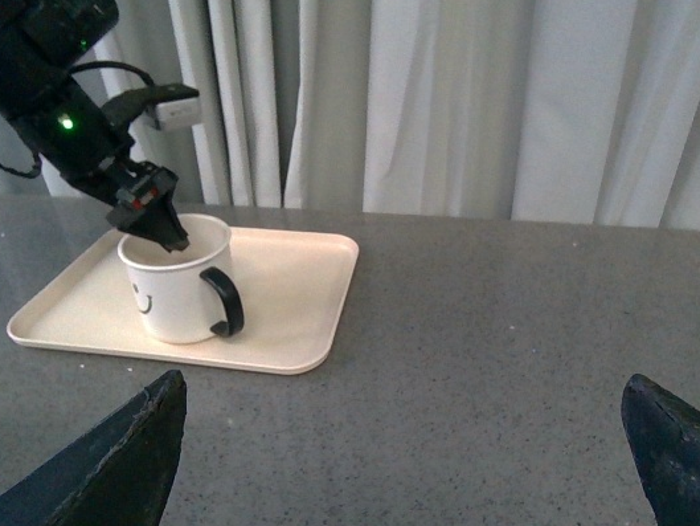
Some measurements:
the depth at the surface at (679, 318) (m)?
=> Roughly 0.493 m.
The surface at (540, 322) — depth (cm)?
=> It's 49.3 cm away.
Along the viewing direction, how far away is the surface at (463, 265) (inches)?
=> 22.9 in or so.
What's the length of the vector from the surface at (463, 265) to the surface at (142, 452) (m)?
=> About 0.525 m.
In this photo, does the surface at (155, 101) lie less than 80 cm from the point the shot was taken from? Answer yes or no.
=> Yes
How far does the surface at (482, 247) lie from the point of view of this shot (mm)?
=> Approximately 615 mm.
